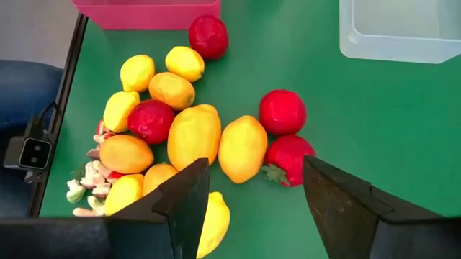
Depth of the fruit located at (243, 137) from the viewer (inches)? 12.4 inches
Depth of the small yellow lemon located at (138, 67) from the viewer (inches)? 15.0 inches
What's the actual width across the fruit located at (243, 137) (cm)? 6.2 centimeters
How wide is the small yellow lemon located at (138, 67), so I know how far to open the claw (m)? 0.053 meters
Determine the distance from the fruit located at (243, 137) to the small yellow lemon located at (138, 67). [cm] 21.0 centimeters
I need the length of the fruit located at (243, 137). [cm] 9.5 centimeters
